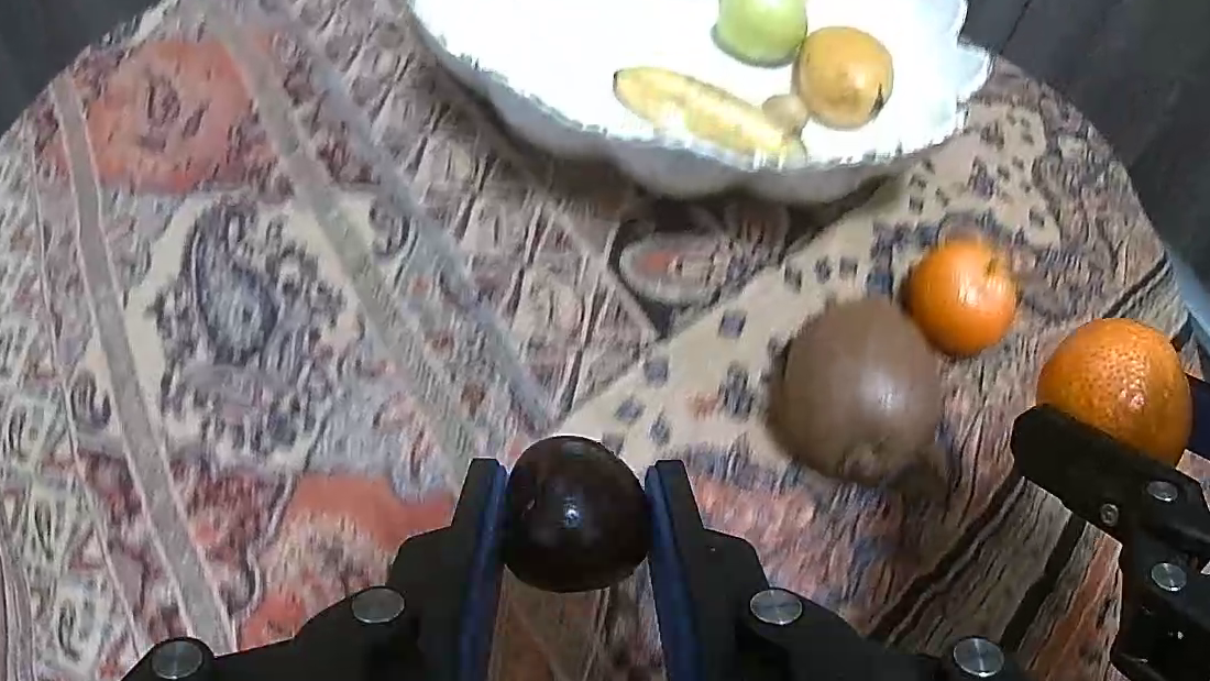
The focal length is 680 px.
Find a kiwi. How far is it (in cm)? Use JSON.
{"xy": [859, 404], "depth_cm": 19.5}
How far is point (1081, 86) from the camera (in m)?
0.39
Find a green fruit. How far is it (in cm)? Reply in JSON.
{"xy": [762, 15], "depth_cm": 30.6}
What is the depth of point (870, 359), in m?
0.20
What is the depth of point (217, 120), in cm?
29.0
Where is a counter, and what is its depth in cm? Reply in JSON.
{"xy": [320, 244], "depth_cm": 25.7}
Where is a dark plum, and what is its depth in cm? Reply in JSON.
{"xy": [575, 514], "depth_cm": 10.6}
